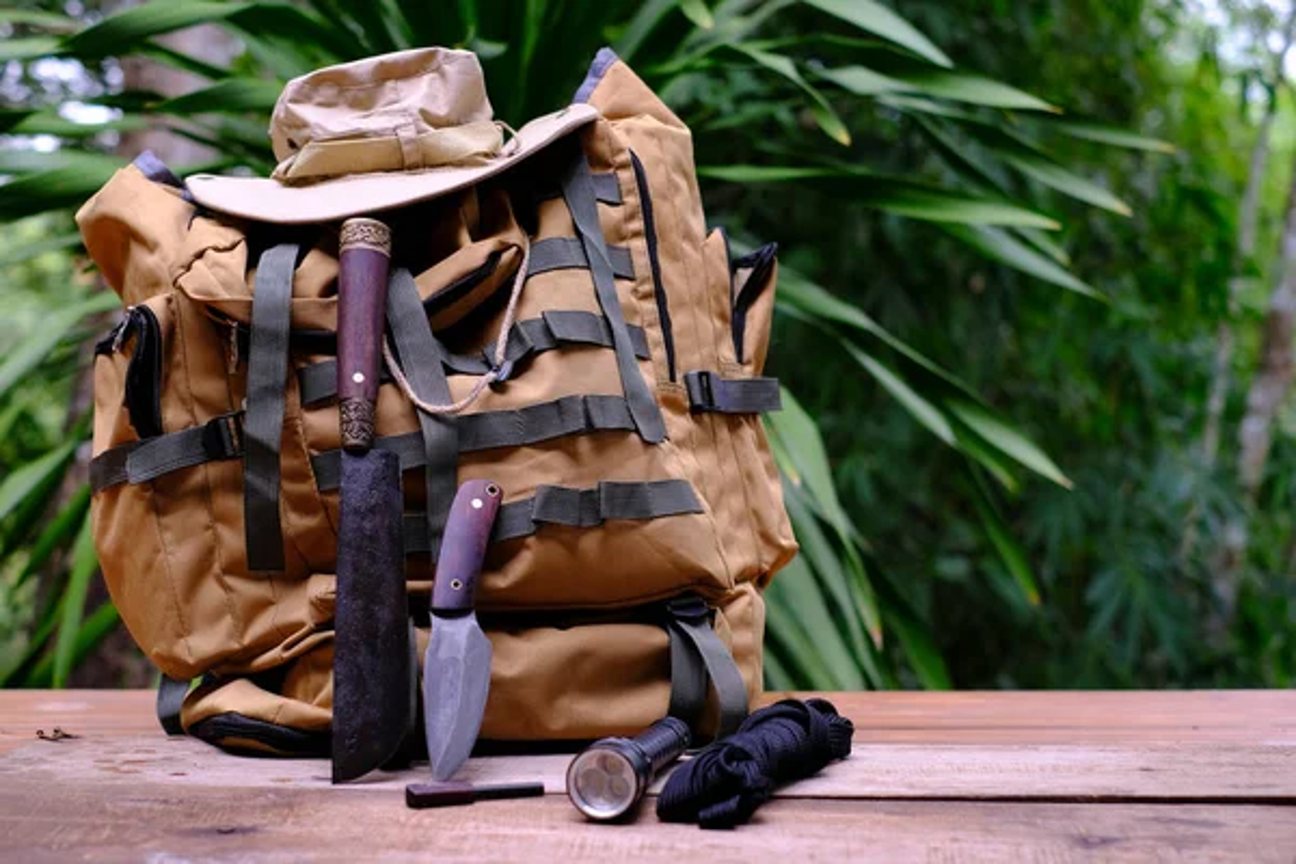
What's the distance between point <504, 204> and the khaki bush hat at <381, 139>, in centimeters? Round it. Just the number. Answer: 11
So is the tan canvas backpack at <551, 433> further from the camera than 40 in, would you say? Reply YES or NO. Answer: YES
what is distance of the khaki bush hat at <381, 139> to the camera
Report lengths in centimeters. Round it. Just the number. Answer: 158
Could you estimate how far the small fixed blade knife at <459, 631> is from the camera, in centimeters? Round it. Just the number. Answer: 140
